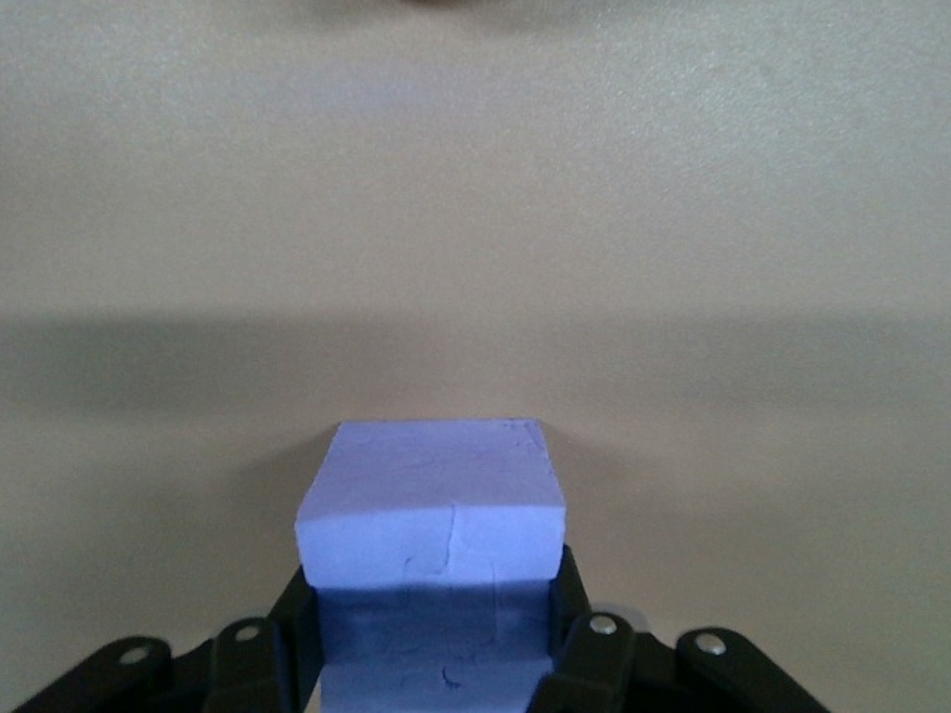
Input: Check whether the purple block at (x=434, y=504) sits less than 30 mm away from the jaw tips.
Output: No
